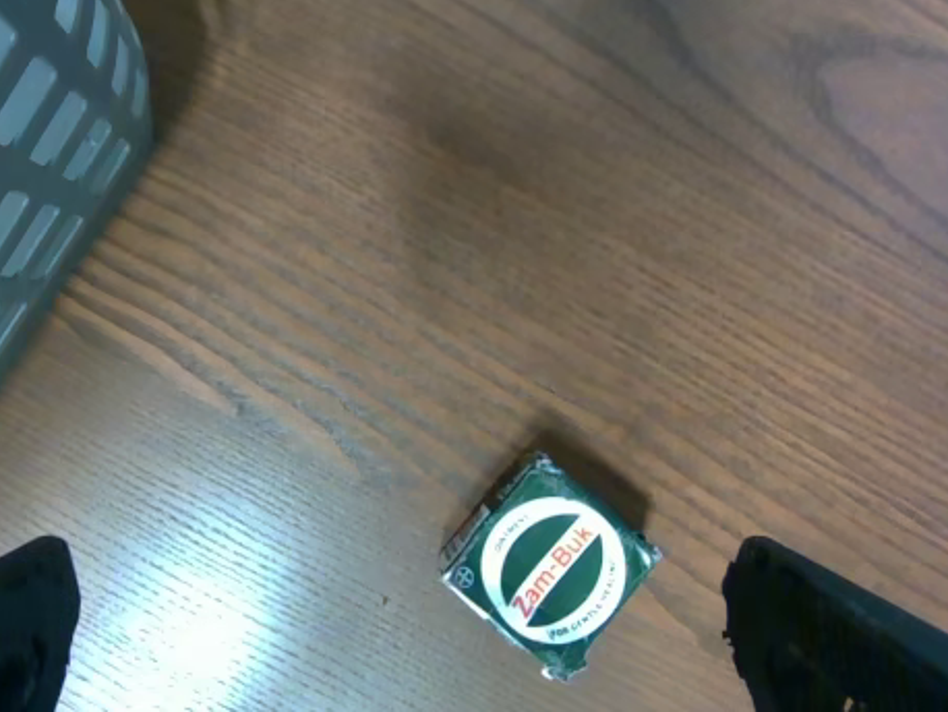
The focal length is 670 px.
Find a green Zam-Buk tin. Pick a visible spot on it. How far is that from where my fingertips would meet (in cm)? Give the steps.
Where the fingertips would meet: pixel (389, 579), depth ≈ 9.5 cm
Green Zam-Buk tin: pixel (545, 557), depth ≈ 26.1 cm
Forward = object depth − fingertip depth = 26.1 − 9.5 = 16.6 cm
Right of the fingertips ≈ 5.9 cm
Down from the fingertips ≈ 5.1 cm
Total distance = √(forward² + right² + down²) = √(16.6² + 5.9² + 5.1²) = 18.3 cm
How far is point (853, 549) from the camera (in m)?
0.290
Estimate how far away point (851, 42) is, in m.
0.296
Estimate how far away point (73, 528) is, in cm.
28.7
